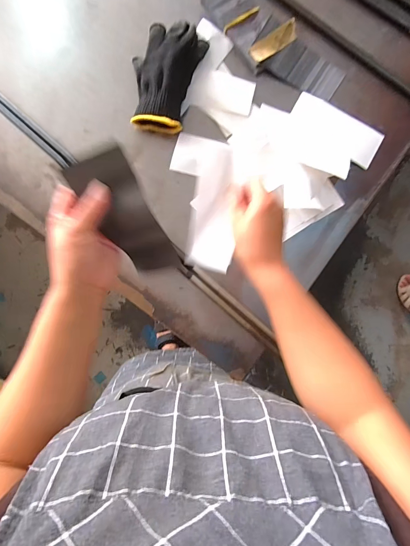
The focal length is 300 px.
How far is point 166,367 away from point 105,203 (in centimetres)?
29.3

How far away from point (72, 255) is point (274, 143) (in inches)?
14.66

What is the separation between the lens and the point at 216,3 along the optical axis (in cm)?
51.4

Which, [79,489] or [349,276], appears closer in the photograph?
[79,489]

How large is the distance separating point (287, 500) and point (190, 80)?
568mm

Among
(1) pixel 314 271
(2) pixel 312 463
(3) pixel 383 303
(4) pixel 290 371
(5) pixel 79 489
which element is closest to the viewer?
(5) pixel 79 489

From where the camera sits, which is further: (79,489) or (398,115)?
(398,115)

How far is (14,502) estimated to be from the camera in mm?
187

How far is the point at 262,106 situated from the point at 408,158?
1.134 metres

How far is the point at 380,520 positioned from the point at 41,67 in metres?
0.719

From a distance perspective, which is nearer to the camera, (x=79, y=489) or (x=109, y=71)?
(x=79, y=489)

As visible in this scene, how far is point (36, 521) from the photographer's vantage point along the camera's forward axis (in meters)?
0.170

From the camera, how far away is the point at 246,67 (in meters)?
0.520

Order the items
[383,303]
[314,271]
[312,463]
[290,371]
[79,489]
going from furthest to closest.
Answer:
[383,303]
[314,271]
[290,371]
[312,463]
[79,489]

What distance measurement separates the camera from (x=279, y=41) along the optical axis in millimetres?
505

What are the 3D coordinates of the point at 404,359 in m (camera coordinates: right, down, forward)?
(0.855, 0.372, 1.286)

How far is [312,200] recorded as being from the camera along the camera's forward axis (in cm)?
48.1

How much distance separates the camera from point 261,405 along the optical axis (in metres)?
0.268

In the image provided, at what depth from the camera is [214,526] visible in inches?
6.62

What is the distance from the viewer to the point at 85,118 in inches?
20.27

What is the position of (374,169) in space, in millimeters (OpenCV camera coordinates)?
(289, -177, 510)

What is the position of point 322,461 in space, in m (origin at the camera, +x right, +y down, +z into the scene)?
(0.083, 0.133, 0.212)

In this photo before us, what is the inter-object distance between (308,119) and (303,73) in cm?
8.1
